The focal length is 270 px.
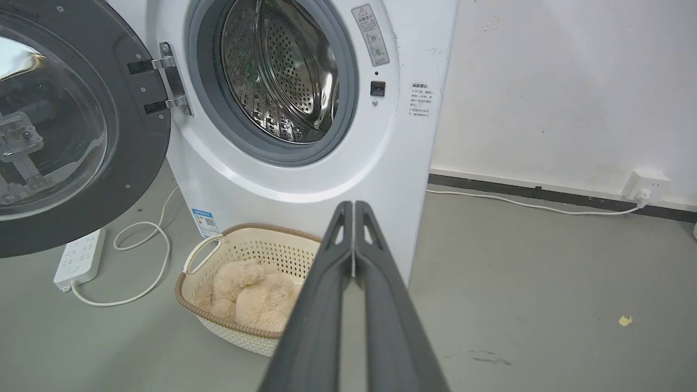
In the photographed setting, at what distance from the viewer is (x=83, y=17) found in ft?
1.255

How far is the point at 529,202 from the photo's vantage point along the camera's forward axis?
0.942 m

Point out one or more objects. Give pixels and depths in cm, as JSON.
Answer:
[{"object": "white power strip", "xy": [79, 258], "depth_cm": 73.7}]

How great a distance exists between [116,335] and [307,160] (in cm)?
59.0

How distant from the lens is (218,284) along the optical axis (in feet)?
1.863

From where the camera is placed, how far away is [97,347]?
55.7 cm

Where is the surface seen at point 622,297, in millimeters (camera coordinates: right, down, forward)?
(678, 261, 624)

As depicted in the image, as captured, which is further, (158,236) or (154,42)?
(158,236)

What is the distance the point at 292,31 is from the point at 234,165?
386mm

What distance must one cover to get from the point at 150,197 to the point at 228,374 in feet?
2.678

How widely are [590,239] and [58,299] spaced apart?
151.1cm

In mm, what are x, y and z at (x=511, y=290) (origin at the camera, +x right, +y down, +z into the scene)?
(411, 248, 663)

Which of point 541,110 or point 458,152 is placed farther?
point 458,152

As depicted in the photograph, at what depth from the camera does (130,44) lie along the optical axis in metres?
0.439

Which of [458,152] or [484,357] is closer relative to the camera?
[484,357]

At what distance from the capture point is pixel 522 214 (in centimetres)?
89.8

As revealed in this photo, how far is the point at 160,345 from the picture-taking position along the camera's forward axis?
1.832 ft

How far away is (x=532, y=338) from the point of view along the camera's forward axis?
56.0cm
